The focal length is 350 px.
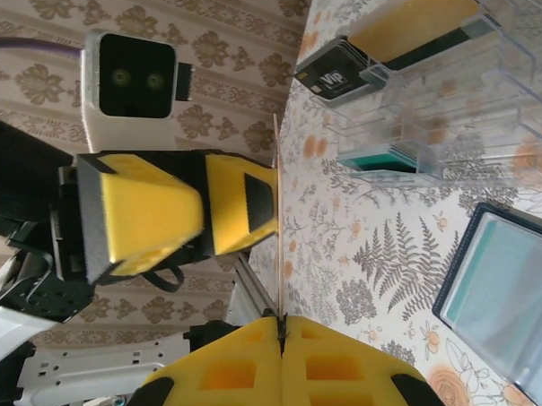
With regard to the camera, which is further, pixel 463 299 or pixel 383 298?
pixel 383 298

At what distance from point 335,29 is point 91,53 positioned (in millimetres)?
465

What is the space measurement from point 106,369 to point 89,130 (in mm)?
359

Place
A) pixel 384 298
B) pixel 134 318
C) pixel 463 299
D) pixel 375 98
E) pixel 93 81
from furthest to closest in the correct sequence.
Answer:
pixel 134 318, pixel 375 98, pixel 384 298, pixel 463 299, pixel 93 81

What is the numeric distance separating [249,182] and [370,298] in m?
0.269

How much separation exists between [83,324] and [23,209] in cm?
62.3

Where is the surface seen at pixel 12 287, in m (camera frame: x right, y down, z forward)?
(-0.192, 0.062, 0.260)

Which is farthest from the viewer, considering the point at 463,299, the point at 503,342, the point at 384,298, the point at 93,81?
the point at 384,298

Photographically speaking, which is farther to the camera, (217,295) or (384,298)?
(217,295)

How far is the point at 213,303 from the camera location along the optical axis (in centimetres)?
82.5

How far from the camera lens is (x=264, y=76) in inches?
28.48

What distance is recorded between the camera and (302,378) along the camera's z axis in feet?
0.202

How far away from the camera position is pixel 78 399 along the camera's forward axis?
1.352ft

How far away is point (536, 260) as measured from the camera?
0.221 metres

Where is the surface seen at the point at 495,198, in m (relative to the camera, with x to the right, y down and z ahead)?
(0.172, -0.003, 0.263)

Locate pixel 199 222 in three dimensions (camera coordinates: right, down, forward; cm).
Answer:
(-2.6, 0.7, 13.1)

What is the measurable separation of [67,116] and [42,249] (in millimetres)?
465

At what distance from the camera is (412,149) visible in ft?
1.003

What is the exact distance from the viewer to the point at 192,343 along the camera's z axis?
46.6 cm

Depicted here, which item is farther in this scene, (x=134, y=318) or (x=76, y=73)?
(x=134, y=318)

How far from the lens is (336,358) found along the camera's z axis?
7.0 cm

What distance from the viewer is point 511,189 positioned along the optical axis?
25.3cm

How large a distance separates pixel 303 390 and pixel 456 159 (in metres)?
0.296
